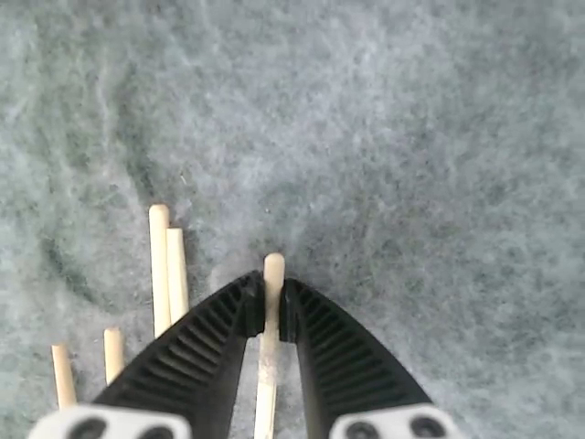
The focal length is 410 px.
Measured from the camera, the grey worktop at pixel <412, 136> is 12 cm away.
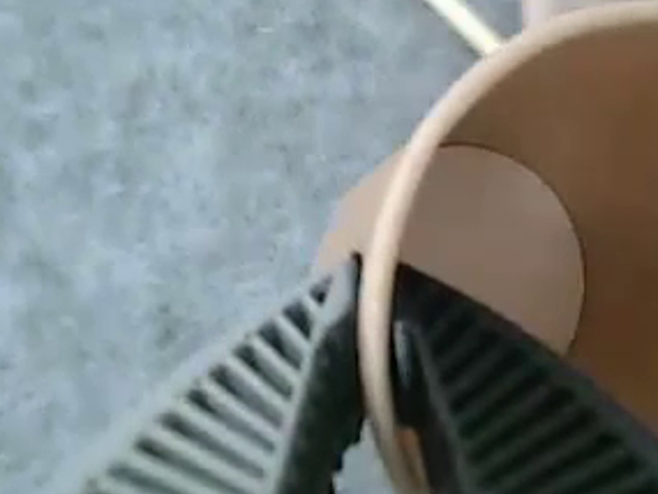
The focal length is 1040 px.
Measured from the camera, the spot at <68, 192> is 26 cm away.
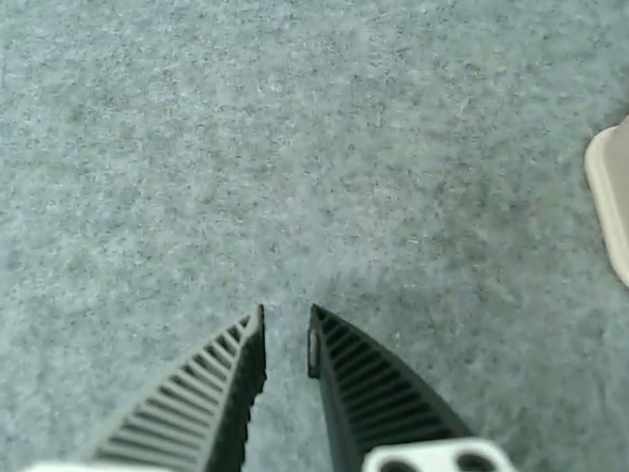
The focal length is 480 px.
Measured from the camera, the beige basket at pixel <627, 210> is 16 cm away.
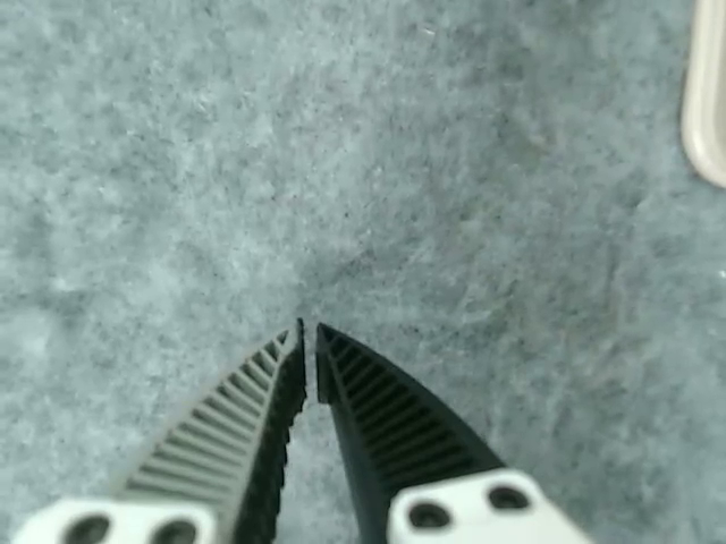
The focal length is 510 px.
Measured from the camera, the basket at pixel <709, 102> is 13 cm away.
